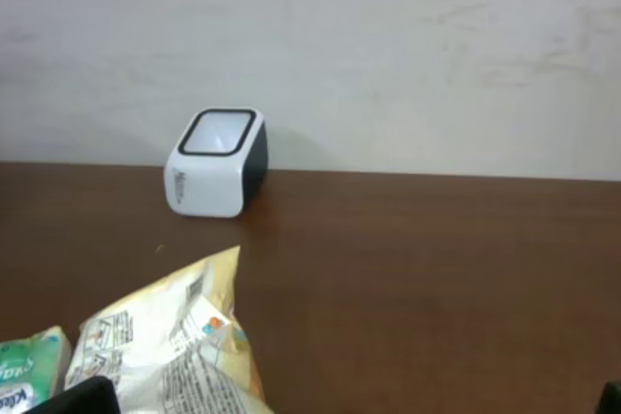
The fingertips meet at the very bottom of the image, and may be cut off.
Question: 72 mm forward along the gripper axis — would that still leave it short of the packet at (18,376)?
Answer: Yes

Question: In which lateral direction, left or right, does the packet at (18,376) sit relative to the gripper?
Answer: Left

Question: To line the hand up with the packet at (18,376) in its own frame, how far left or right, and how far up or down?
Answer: Left 213 mm, down 143 mm

